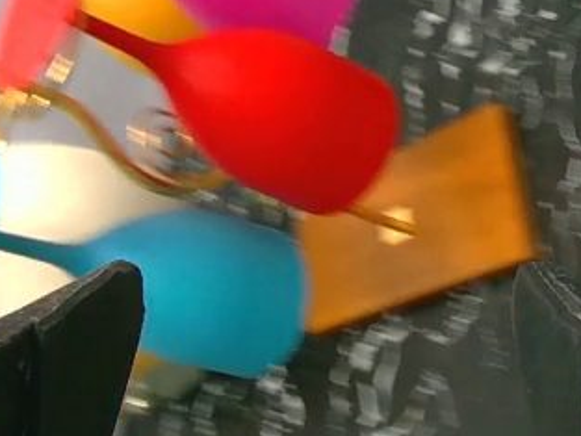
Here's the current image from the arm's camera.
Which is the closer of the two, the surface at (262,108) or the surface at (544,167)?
The surface at (262,108) and the surface at (544,167) differ in depth, and the closer of them is the surface at (262,108).
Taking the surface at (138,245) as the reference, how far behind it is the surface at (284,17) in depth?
The extra depth of the surface at (284,17) over the surface at (138,245) is 0.057 m.
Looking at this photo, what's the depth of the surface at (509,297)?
In camera coordinates, the surface at (509,297) has a depth of 0.491 m.
